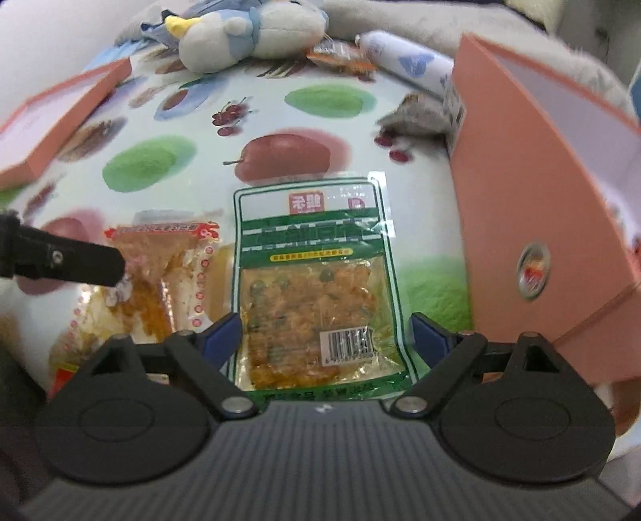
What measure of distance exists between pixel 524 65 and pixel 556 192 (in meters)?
0.257

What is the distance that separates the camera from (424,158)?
267 millimetres

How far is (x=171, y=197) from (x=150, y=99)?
0.761ft

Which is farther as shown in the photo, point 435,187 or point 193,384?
point 435,187

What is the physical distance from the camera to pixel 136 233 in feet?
0.616

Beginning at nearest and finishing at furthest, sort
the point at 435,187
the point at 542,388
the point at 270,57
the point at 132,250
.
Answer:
the point at 542,388 → the point at 132,250 → the point at 435,187 → the point at 270,57

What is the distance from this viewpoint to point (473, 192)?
197mm

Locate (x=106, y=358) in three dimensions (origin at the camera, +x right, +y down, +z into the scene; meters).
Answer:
(-0.065, 0.032, 0.066)

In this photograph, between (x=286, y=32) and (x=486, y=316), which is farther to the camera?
(x=286, y=32)

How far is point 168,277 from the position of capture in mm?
169

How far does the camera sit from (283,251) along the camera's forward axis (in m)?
0.184

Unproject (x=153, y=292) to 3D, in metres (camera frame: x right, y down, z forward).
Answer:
(-0.106, 0.026, 0.161)

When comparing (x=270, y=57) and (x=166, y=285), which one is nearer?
(x=166, y=285)

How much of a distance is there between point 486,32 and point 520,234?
569mm

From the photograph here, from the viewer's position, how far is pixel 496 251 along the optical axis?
0.149 meters

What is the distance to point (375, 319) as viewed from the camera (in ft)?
0.511

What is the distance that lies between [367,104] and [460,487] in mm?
355

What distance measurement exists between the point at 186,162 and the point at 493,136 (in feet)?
0.827

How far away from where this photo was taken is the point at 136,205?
21.0 centimetres

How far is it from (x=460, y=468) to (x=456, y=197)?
236 mm

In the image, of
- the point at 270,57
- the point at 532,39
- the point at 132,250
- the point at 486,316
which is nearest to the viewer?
the point at 486,316

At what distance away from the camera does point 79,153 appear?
25.8 cm

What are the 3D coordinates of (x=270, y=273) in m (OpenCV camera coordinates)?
(-0.033, 0.014, 0.176)
